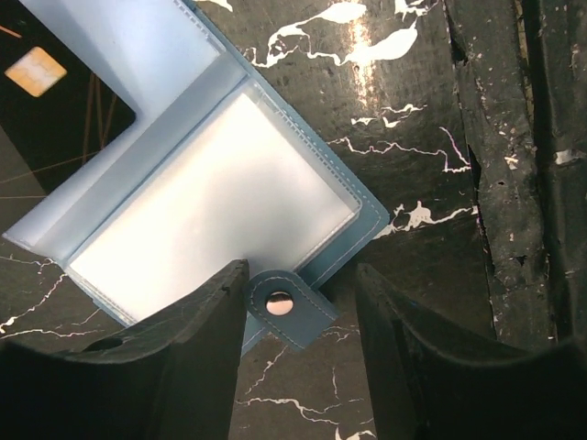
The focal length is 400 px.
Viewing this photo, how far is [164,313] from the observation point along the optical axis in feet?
0.311

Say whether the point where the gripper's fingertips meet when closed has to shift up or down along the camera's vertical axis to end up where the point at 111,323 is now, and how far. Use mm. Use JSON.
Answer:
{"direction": "down", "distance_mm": 23}

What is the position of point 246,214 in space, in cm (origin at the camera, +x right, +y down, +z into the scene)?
(-1.7, -0.2, 14.7)

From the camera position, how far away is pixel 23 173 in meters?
0.117

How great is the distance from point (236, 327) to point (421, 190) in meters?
0.085

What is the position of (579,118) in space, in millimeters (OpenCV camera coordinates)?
(110, -39, 148)

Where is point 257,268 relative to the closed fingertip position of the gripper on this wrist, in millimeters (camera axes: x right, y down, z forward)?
(-16, -1, 3)

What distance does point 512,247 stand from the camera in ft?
0.545

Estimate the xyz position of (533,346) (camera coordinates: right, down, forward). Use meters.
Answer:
(0.111, 0.059, 0.178)

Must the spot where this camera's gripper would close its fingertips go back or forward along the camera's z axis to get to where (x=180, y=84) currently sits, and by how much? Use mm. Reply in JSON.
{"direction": "back", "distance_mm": 20}

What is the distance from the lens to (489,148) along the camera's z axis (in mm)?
154

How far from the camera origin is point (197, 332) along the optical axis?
8.3cm

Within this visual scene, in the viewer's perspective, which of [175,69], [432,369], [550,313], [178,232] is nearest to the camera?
[432,369]

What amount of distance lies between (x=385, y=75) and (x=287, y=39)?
3.7cm

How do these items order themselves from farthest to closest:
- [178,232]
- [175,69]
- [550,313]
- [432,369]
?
[550,313] > [178,232] > [175,69] > [432,369]

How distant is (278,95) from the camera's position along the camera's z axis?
14.0 cm

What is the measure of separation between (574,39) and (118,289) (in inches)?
7.67

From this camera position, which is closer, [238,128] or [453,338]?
[453,338]

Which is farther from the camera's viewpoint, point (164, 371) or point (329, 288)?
point (329, 288)

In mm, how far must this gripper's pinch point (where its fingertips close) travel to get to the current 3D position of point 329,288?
18

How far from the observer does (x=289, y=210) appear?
0.481 feet

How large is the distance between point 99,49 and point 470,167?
133 millimetres

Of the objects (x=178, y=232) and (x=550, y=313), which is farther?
(x=550, y=313)

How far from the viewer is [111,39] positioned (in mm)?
120

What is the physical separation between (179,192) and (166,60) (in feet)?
0.144

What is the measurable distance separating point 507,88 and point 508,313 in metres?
0.097

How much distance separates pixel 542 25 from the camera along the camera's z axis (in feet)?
0.463
